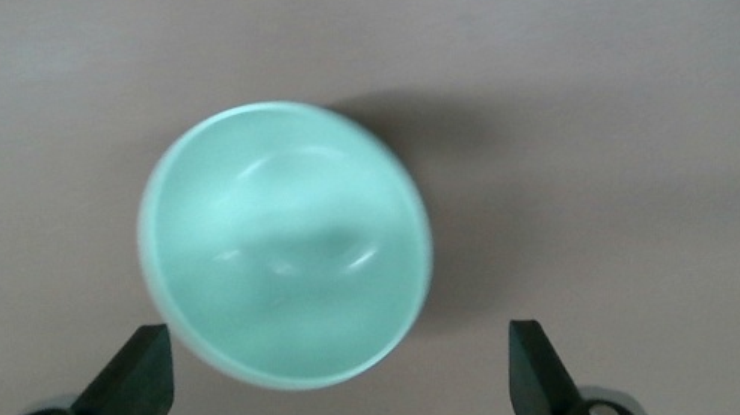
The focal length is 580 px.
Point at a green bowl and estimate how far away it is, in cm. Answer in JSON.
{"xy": [287, 236], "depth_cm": 30.7}
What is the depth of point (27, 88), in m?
0.324
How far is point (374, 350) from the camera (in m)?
0.270
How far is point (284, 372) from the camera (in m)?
0.282
